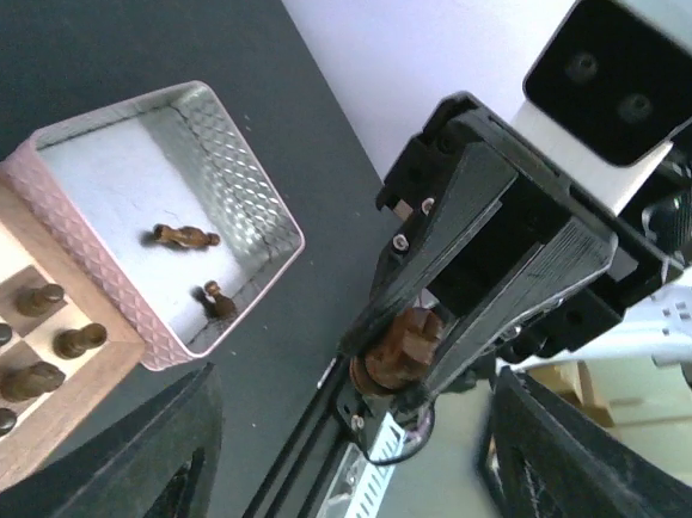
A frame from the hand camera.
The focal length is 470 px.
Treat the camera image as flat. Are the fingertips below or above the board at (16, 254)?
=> Below.
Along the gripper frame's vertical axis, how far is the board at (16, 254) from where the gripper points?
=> Down: 0.050 metres.
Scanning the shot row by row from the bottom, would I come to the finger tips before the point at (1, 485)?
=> Nope.
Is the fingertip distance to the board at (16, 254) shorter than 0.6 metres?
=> Yep.
